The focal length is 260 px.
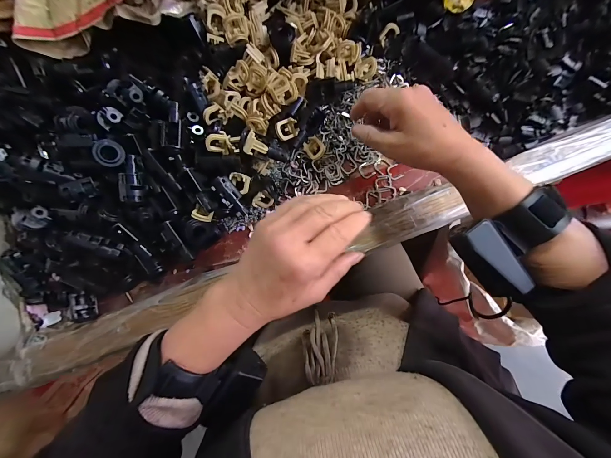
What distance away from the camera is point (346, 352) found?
0.896 feet

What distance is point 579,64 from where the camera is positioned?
0.309 meters

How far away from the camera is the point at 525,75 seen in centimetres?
31.1

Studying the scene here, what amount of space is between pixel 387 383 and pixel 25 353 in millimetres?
409

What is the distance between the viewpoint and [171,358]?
0.626 ft

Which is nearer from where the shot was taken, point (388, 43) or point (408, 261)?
point (388, 43)

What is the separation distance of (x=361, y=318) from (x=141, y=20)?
0.442m

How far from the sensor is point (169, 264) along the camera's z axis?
12.45 inches

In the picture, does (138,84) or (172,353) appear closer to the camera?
(172,353)

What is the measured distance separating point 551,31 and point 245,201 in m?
0.434

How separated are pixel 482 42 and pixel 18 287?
646mm

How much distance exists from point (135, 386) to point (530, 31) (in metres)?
0.556

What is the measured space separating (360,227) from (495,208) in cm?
12.3

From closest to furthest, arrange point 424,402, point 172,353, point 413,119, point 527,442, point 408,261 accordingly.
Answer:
point 527,442 < point 424,402 < point 172,353 < point 413,119 < point 408,261

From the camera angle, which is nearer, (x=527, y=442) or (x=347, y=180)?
(x=527, y=442)

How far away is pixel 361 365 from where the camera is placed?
0.850ft

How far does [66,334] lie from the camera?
0.316m

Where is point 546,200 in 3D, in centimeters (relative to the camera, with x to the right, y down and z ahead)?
(18.7, -2.2, 20.0)

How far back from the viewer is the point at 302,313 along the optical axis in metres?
0.362

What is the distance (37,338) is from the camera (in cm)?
30.4

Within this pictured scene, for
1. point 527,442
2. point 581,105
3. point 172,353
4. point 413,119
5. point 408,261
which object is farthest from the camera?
point 408,261

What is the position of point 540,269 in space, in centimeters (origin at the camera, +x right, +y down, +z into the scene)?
(18.9, 3.2, 20.8)

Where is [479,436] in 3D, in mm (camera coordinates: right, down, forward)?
(88, 105, 130)
